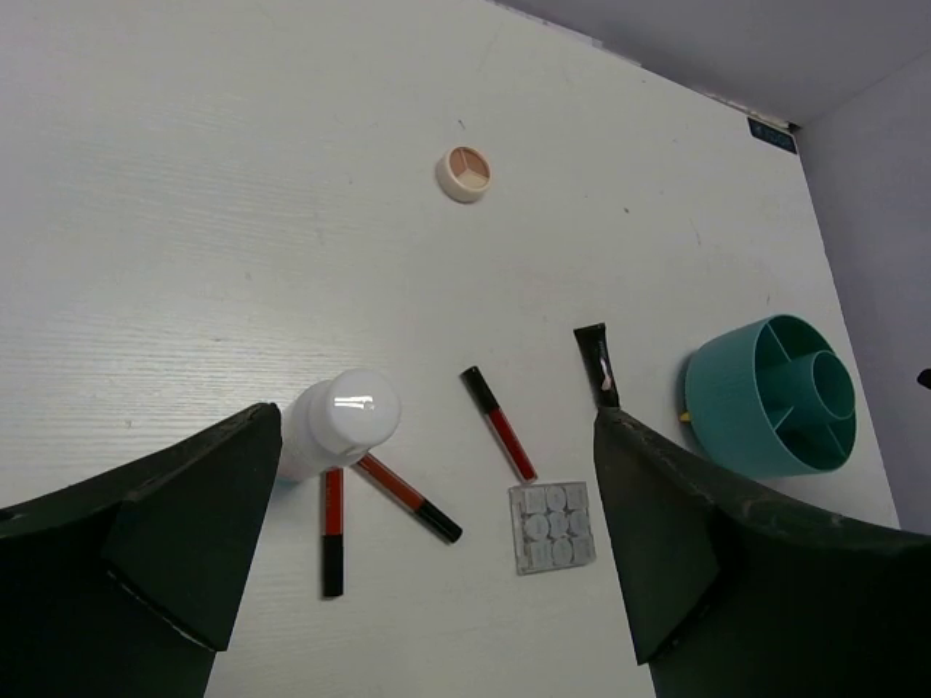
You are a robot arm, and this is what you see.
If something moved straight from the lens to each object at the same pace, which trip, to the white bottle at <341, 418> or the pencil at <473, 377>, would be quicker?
the white bottle

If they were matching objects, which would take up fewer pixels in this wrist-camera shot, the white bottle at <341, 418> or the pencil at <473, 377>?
the pencil

